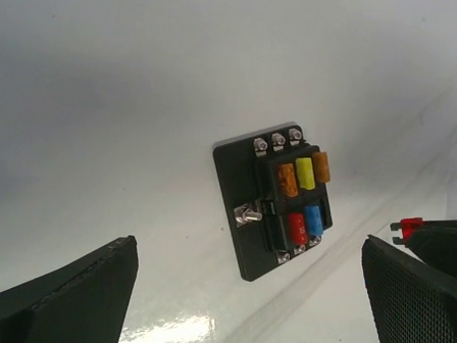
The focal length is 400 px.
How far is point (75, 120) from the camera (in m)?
0.179
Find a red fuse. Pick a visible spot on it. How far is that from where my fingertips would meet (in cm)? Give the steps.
Where the fingertips would meet: pixel (232, 242), depth ≈ 15.0 cm
Red fuse: pixel (295, 217), depth ≈ 23.1 cm
Ahead = object depth - fingertip depth = 23.1 - 15.0 = 8.1 cm
Right of the fingertips ≈ 3.3 cm
Down from the fingertips ≈ -0.4 cm
Total distance = √(ahead² + right² + down²) = √(8.1² + 3.3² + (-0.4)²) = 8.8 cm
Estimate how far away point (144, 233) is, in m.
0.203
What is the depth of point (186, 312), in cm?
22.0
